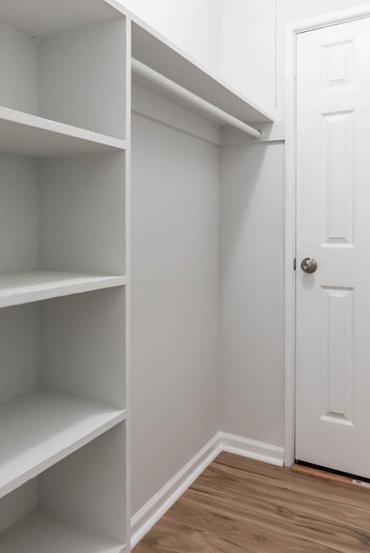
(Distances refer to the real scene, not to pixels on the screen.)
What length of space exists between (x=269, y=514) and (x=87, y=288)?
1419 millimetres

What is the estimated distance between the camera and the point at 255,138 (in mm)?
2312

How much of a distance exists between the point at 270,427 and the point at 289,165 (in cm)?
128

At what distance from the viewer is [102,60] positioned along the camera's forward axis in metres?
1.14

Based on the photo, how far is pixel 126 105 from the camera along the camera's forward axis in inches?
44.2

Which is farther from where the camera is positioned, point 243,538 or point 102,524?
point 243,538

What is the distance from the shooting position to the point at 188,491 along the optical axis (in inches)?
83.9

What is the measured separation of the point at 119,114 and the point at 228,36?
1.55m

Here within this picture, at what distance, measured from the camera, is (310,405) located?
234 centimetres

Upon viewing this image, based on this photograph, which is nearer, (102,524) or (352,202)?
(102,524)

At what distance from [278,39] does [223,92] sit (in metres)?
0.72

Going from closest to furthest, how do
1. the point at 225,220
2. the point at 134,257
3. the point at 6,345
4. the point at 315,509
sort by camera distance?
the point at 6,345, the point at 134,257, the point at 315,509, the point at 225,220

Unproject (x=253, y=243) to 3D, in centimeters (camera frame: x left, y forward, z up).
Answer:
(-34, 238, 17)

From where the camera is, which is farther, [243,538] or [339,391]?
[339,391]

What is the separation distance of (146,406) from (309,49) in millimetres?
1760

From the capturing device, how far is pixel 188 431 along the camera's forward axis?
2.21 metres

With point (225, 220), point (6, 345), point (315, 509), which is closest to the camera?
point (6, 345)

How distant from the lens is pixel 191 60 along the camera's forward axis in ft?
4.67

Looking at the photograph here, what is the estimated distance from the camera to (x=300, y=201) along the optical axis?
89.2 inches

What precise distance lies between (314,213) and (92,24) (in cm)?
143

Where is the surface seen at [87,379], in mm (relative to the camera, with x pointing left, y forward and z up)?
(258, 1265, -269)

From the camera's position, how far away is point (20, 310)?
1.29m

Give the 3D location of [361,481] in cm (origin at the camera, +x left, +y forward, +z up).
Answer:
(-79, 225, -92)
